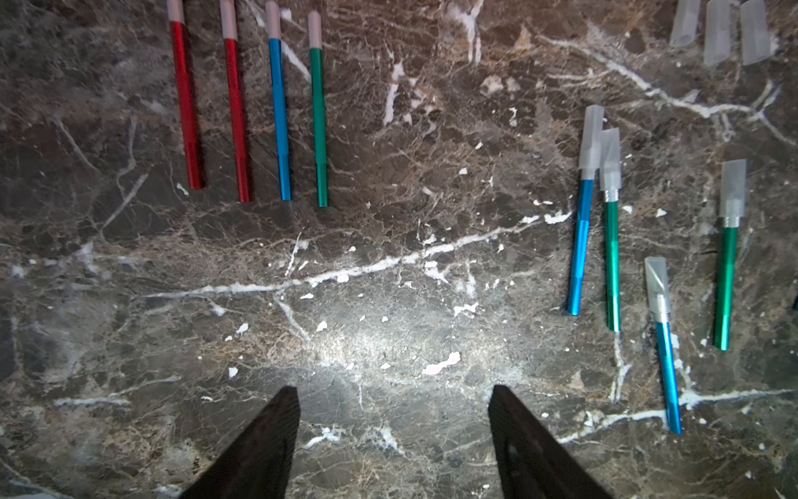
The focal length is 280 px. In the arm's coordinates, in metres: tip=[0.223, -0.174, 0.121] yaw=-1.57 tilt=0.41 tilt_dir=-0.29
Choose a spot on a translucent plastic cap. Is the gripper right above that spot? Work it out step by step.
Translucent plastic cap: pixel (611, 136)
Where the gripper would land: (373, 304)
Offset right in the picture ≈ 0.168 m
Offset up in the picture ≈ 0.113 m
Picture right, in the arm's axes = (cos(yaw), sin(yaw)) = (cos(-1.57), sin(-1.57)) = (0.001, -1.000)
Picture up, in the arm's axes = (-sin(yaw), cos(yaw)) = (1.000, 0.001)
Move = offset right × picture right + offset up × picture up = 0.168 × (0.001, -1.000) + 0.113 × (1.000, 0.001) = (0.113, -0.168) m
Goal = tip + move = (0.223, -0.174) + (0.113, -0.168) = (0.336, -0.342) m
Length of the move = √(0.113² + (-0.168)²) = 0.202 m
Lined up (within 0.02 m)? 0.202 ≥ 0.02, so no
